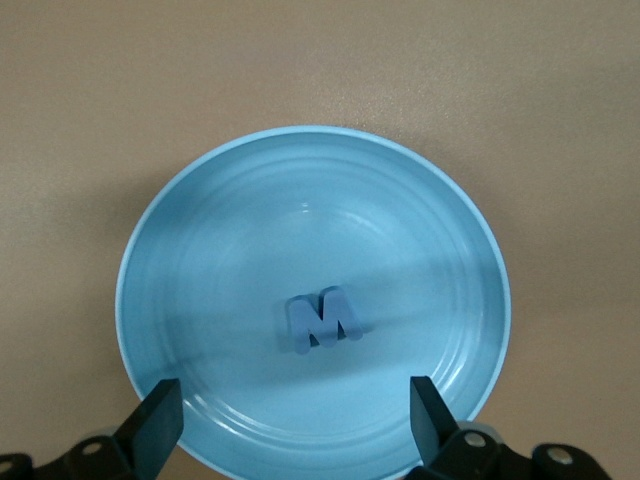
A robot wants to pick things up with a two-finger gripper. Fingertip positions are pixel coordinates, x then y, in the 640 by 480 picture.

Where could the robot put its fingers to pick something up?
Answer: [[272, 330], [377, 305]]

